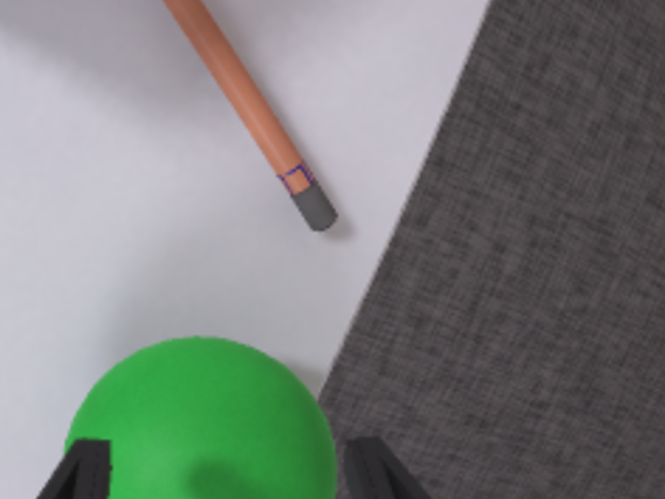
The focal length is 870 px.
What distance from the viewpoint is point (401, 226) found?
95.1 cm

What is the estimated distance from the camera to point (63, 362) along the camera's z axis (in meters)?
0.22

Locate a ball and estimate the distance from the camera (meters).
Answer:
(209, 472), 0.173 meters

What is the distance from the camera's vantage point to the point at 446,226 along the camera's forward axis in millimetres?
968

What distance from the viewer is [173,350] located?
19.4cm

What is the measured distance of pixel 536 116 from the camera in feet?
3.18

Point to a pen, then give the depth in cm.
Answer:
(198, 29), 20.4 cm

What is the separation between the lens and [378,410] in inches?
39.39

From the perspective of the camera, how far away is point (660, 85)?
39.94 inches

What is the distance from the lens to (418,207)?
37.45 inches
